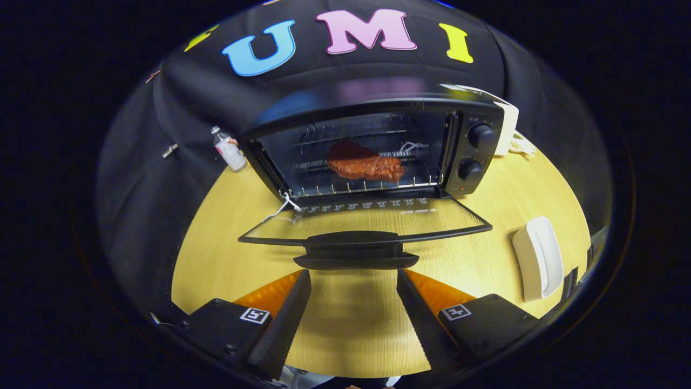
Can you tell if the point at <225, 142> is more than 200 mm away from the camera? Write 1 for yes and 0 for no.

1

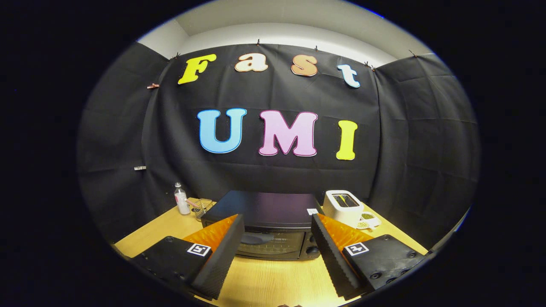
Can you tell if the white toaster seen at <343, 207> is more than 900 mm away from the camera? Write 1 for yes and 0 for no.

0

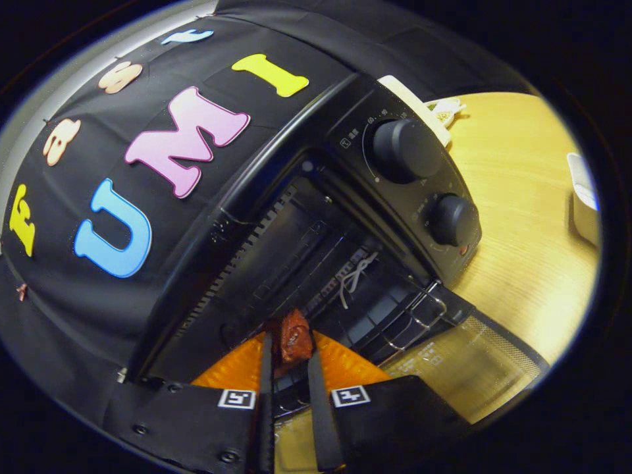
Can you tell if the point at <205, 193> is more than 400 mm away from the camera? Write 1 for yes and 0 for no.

1

